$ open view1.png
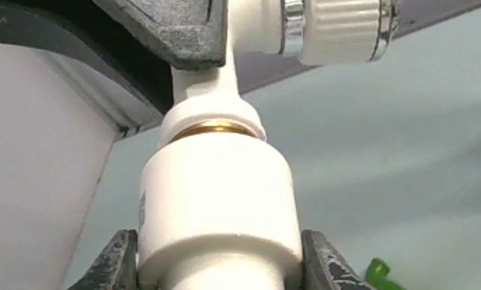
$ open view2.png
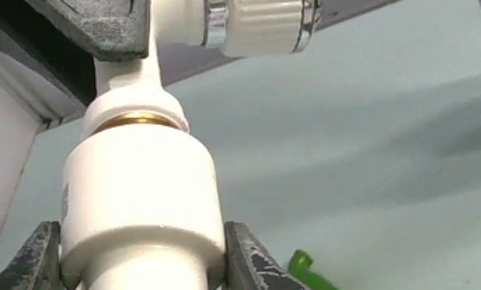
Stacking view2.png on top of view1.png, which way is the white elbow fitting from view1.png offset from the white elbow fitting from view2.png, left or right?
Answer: Right
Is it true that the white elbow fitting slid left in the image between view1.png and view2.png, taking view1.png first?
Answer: Yes
